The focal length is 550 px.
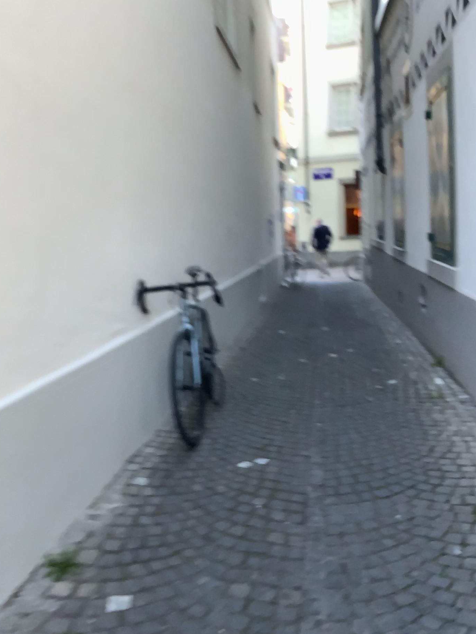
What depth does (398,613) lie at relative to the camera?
72.7 inches

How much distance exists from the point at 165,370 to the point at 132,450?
0.70m

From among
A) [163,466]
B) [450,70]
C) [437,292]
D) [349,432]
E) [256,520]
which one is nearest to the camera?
[256,520]

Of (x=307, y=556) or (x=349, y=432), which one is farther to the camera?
(x=349, y=432)

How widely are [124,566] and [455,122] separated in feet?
11.8

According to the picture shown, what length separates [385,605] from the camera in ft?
6.20

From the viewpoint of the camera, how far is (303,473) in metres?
2.95

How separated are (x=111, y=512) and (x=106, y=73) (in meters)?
2.25

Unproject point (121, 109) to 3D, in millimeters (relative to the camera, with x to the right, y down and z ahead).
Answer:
(-674, -1207, 3208)

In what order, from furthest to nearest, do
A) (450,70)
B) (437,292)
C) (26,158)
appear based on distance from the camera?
(437,292) > (450,70) > (26,158)

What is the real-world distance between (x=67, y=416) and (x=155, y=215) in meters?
1.83

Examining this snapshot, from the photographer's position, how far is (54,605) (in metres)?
1.90

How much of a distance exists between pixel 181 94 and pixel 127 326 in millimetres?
2274

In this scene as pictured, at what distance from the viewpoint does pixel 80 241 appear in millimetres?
2665

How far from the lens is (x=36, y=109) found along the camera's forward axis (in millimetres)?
2254

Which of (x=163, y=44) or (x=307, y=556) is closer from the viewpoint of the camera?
(x=307, y=556)

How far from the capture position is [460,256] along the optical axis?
4080mm

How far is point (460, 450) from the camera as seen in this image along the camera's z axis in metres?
3.06

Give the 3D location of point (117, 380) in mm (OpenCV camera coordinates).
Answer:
(-654, 344, 2995)

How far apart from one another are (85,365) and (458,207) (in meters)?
2.95

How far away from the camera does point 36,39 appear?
2.26 meters

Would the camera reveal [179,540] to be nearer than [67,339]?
Yes

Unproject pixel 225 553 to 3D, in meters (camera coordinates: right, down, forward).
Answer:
(-0.05, 0.95, 2.22)
